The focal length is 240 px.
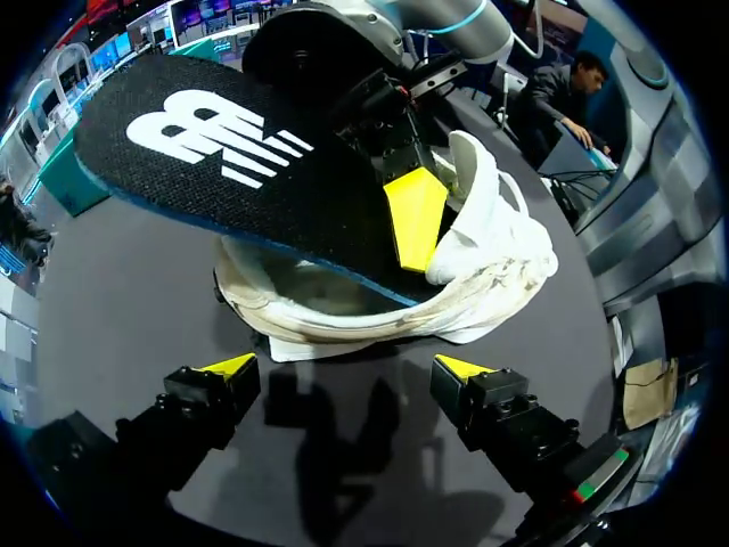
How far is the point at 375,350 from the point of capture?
7.24 inches

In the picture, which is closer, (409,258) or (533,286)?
(409,258)

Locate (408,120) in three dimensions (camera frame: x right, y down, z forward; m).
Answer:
(0.025, -0.075, 0.100)

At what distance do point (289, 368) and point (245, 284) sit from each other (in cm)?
10.3

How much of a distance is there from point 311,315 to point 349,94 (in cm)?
12.2

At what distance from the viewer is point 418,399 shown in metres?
0.170

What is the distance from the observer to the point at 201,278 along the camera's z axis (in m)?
0.193

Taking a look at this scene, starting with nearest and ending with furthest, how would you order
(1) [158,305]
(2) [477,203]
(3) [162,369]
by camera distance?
(2) [477,203] → (3) [162,369] → (1) [158,305]

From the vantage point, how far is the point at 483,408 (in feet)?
0.211

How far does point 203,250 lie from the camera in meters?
0.205

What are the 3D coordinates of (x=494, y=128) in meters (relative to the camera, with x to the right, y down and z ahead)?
(0.287, -0.302, 0.376)

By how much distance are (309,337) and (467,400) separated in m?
0.081

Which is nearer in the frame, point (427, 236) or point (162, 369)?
point (427, 236)

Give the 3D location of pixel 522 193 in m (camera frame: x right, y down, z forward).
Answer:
(0.252, -0.122, 0.291)

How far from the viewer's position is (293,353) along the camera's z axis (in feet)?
0.541

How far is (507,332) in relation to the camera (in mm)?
199

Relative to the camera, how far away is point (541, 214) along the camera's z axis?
277 millimetres

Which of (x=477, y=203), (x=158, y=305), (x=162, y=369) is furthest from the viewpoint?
(x=158, y=305)

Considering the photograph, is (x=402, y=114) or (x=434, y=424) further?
(x=434, y=424)

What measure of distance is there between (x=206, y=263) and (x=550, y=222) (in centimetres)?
45.0

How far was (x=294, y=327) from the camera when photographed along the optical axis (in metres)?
0.107

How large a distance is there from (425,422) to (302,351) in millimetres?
114

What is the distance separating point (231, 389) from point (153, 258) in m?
0.228
